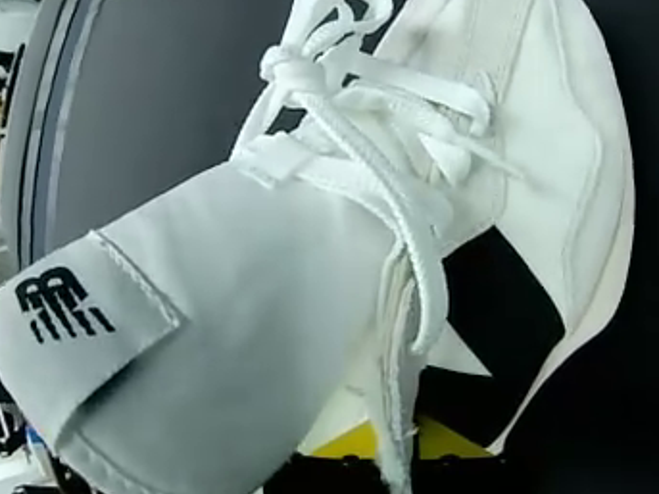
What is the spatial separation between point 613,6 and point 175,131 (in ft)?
1.055

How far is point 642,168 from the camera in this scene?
0.393ft

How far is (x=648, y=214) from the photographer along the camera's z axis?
0.391ft

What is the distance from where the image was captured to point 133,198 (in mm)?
375

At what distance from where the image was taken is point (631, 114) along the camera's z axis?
121 millimetres

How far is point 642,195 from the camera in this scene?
0.121 metres

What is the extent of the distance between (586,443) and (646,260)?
0.274 ft

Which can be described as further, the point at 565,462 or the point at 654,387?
the point at 565,462

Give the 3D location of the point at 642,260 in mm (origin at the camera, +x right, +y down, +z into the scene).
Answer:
(119, 4, 121)

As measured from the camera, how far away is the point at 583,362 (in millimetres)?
136

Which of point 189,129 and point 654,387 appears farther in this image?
point 189,129

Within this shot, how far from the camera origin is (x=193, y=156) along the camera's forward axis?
30.1 cm

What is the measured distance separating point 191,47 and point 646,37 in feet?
1.095

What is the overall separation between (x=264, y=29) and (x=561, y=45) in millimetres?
213

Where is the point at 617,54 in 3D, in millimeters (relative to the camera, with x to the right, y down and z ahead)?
(114, -83, 122)

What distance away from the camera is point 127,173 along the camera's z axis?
387 millimetres

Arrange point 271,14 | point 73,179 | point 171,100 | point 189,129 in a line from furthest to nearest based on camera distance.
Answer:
point 73,179, point 171,100, point 189,129, point 271,14
